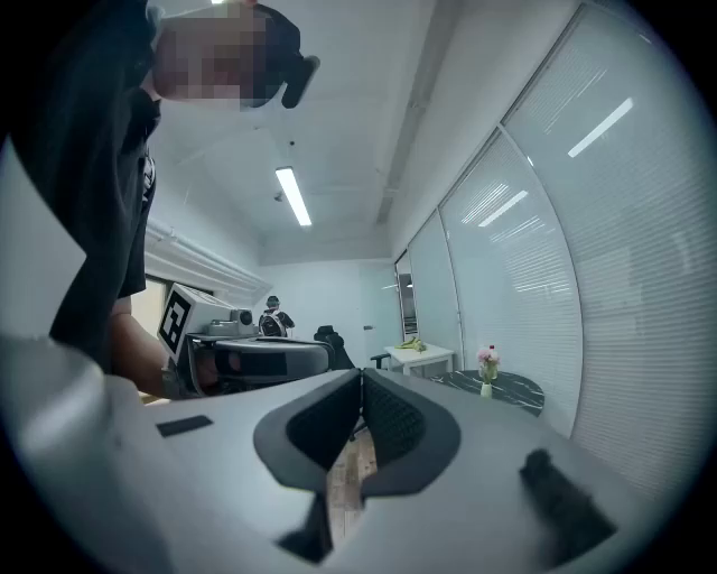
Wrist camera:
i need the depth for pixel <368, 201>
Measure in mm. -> About 3326 mm
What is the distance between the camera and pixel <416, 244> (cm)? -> About 258 cm
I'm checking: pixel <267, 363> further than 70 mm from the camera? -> Yes
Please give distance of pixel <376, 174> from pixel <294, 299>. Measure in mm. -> About 3000 mm
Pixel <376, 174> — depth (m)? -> About 2.55 m
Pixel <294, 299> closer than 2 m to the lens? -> No
